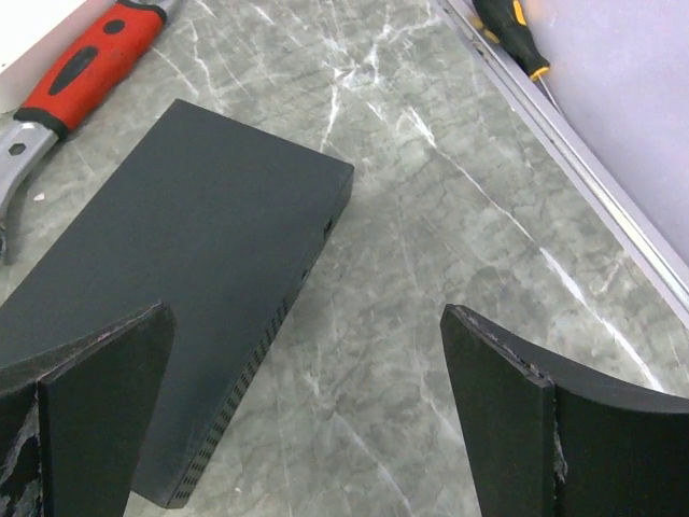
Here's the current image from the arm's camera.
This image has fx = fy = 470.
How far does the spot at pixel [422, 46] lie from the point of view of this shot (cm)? about 30.2 cm
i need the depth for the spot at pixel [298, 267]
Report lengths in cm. about 19.7 cm
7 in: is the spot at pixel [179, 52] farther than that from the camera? yes
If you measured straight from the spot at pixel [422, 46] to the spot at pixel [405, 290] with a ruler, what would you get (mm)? about 173 mm
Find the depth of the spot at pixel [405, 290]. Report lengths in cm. about 22.1 cm
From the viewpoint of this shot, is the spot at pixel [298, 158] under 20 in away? yes
